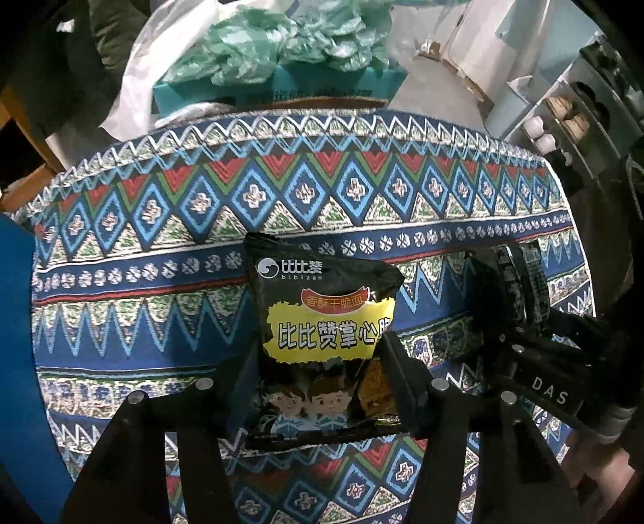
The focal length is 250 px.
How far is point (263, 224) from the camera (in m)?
0.150
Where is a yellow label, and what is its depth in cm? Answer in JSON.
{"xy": [305, 335], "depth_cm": 10.5}
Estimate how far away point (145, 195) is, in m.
0.131
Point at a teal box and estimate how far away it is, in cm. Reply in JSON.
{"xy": [294, 80], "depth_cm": 22.9}
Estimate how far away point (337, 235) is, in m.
0.158
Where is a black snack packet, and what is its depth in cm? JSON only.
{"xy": [325, 310], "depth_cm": 10.8}
